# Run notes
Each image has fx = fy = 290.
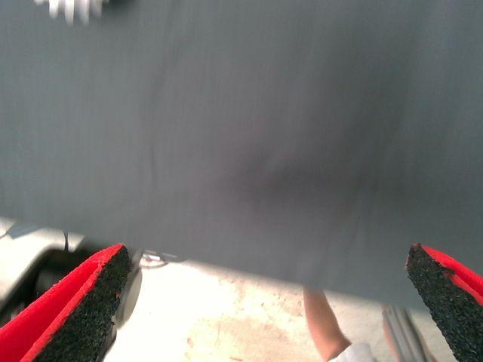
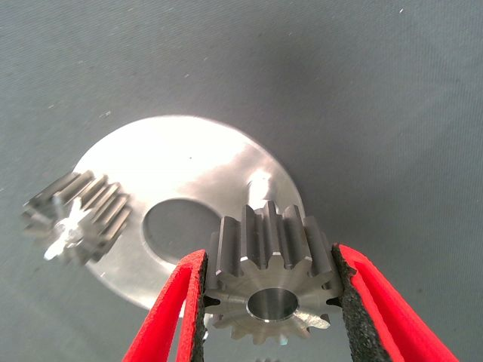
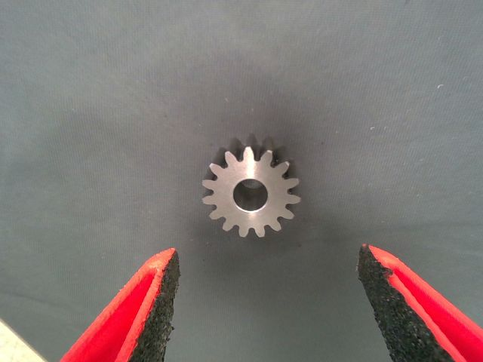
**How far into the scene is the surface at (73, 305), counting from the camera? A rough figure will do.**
19 centimeters

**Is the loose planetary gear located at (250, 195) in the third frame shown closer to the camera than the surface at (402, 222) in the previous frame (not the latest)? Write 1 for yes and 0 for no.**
1

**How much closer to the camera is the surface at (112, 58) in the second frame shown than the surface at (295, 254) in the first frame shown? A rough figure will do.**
11 centimeters

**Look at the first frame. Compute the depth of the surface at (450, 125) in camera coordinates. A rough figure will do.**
18 centimeters

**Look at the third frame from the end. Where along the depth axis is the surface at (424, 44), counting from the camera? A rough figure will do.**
16 centimeters

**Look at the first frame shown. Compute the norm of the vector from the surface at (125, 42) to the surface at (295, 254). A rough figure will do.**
20 centimeters

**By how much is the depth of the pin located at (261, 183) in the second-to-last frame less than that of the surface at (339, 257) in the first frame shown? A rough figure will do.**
9 centimeters

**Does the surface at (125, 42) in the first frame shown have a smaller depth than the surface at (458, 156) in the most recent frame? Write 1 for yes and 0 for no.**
0

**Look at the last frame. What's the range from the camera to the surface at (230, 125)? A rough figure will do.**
14 centimeters

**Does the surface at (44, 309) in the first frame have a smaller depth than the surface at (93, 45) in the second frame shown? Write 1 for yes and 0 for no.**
1

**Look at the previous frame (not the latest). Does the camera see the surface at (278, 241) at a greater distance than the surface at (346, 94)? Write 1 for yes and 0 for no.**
0

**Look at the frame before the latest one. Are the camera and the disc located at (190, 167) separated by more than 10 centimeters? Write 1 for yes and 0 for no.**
1

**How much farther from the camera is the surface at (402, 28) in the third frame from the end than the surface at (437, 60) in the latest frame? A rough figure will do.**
3 centimeters

